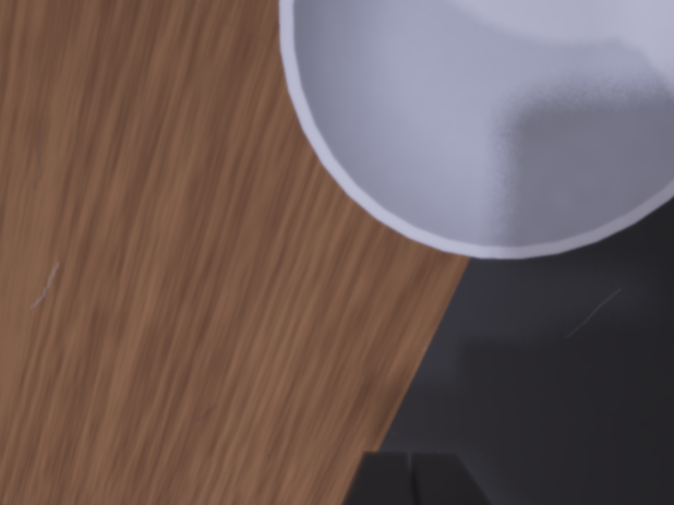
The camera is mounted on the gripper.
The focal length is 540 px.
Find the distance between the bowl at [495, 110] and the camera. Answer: 0.142 meters.
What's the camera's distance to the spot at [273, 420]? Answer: 0.180 meters.
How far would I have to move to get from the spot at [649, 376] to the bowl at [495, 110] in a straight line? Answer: 0.097 meters.
